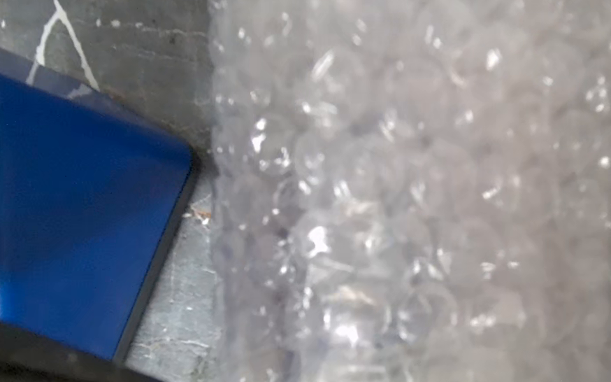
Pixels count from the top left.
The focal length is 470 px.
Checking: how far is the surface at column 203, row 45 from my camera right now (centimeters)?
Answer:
approx. 17.0 cm
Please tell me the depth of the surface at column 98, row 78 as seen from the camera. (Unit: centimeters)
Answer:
approx. 18.8 cm
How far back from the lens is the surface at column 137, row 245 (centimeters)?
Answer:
approx. 15.3 cm
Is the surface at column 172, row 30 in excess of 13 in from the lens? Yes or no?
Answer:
no
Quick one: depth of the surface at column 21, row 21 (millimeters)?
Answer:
approx. 207 mm
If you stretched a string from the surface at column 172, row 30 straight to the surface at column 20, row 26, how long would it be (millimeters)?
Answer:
approx. 65 mm
